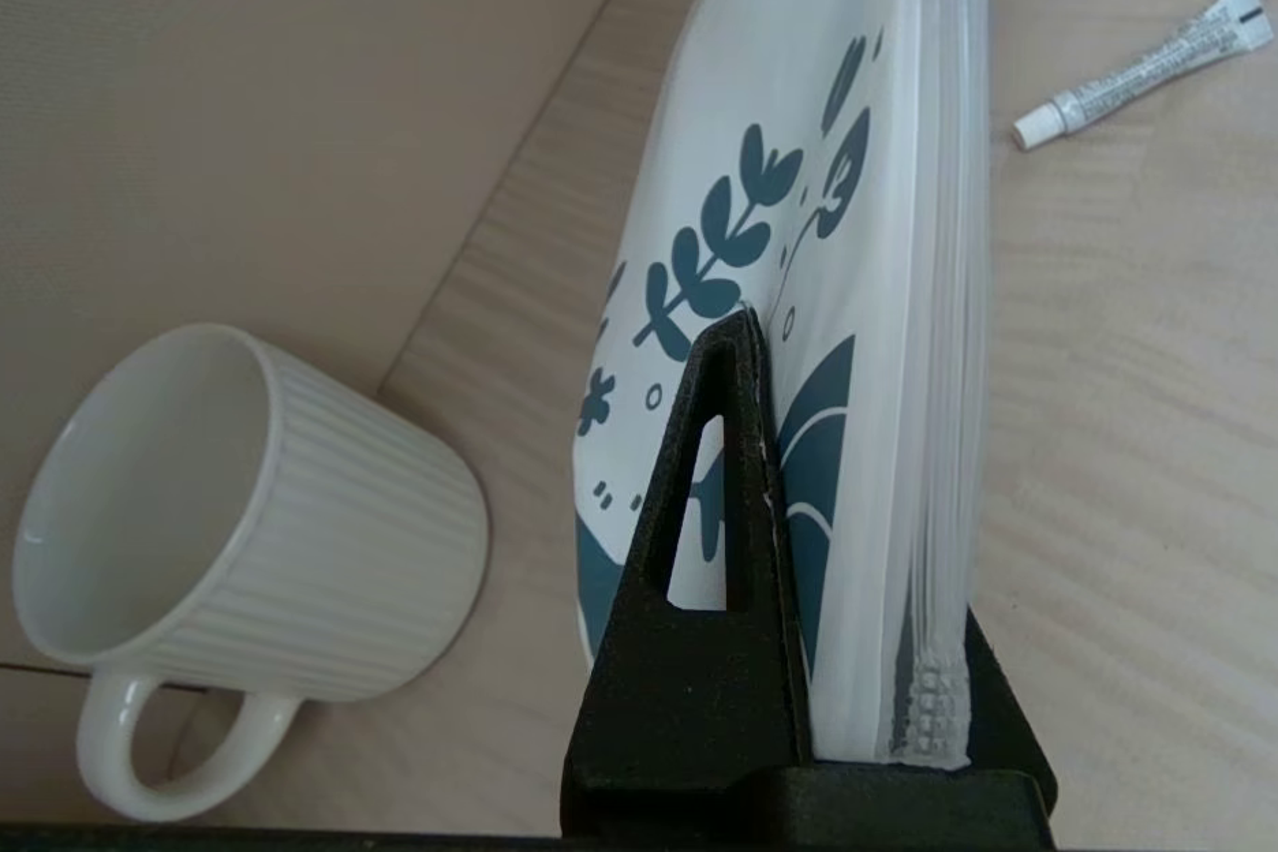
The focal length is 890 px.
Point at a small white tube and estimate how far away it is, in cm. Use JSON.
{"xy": [1232, 30], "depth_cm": 25.8}
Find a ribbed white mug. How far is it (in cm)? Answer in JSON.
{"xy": [254, 535], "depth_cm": 21.5}
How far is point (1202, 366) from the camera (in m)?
0.230
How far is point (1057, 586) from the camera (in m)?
0.223
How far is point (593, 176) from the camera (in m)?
0.349
